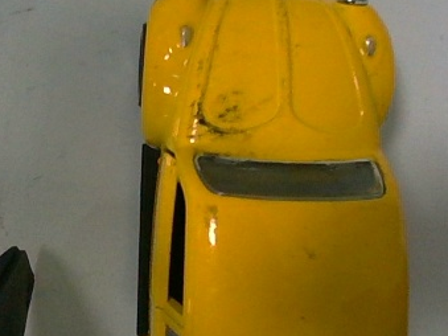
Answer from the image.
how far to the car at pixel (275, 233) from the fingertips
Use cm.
2.3 centimetres

